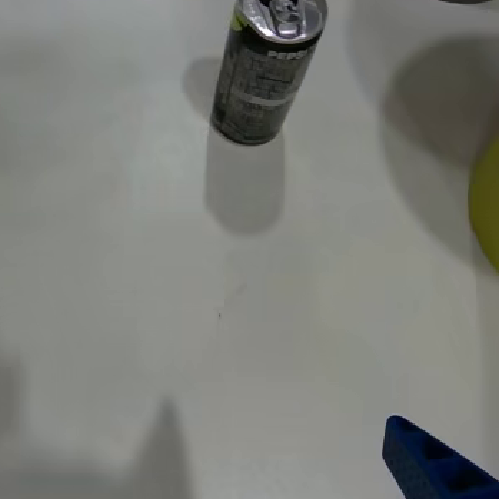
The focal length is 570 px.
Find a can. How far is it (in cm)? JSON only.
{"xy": [272, 36], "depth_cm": 30.4}
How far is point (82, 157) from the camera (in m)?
0.377
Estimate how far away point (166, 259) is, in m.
0.358
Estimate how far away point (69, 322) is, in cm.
33.5
